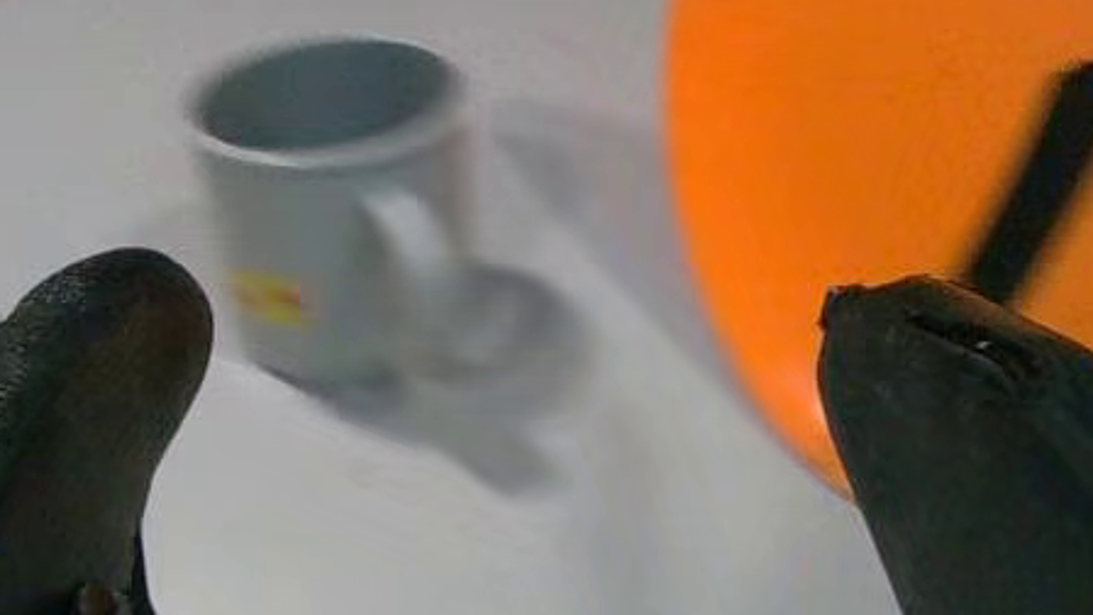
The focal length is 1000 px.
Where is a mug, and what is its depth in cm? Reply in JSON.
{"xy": [337, 303], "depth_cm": 27.8}
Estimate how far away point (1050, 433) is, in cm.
6.8
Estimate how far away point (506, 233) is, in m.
0.36
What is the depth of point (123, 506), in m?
0.08
